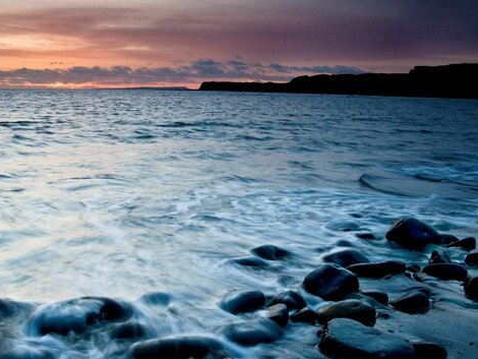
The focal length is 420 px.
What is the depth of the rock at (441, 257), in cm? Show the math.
Opposite edges: (428, 261), (451, 260)
Actual size ≈ 22.0 cm
Size in the image = √((451 - 428)² + (261 - 260)²) = 23 px
Depth = focal length × actual size / size in the image = 420 × 22.0 / 23 = 401.7 cm
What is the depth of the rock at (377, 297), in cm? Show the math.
Opposite edges: (361, 291), (388, 304)
Actual size ≈ 22.9 cm
Size in the image = √((388 - 361)² + (304 - 291)²) = 30 px
Depth = focal length × actual size / size in the image = 420 × 22.9 / 30 = 320.6 cm
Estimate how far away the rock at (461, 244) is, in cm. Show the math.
Opposite edges: (446, 245), (476, 245)
Actual size ≈ 32.8 cm
Size in the image = 476 - 446 = 30 px
Depth = focal length × actual size / size in the image = 420 × 32.8 / 30 = 459.2 cm
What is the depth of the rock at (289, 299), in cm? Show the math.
Opposite edges: (270, 299), (306, 305)
Actual size ≈ 27.9 cm
Size in the image = √((306 - 270)² + (305 - 299)²) = 36 px
Depth = focal length × actual size / size in the image = 420 × 27.9 / 36 = 325.5 cm
